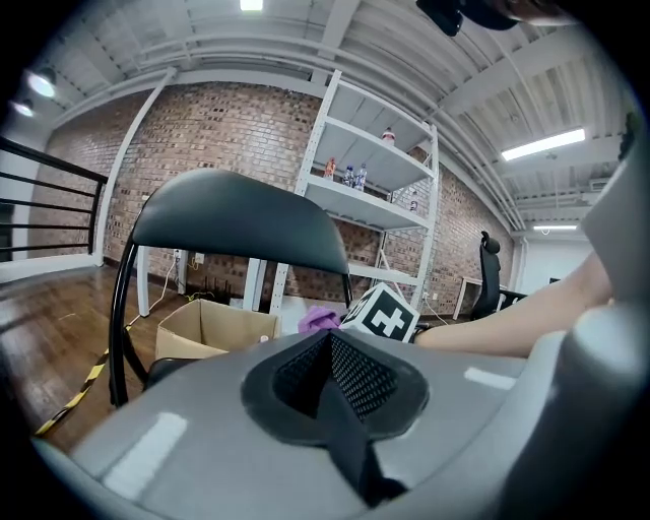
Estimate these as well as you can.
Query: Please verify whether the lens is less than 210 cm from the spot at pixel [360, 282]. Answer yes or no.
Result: yes
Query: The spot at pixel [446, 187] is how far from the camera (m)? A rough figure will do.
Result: 1.90 m
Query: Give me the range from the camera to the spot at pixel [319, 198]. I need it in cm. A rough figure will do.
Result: 103 cm
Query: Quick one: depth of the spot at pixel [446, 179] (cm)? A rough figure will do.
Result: 190 cm
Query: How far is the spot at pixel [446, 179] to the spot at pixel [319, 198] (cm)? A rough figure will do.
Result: 228 cm
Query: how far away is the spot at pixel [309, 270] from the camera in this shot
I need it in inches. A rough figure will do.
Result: 56 in
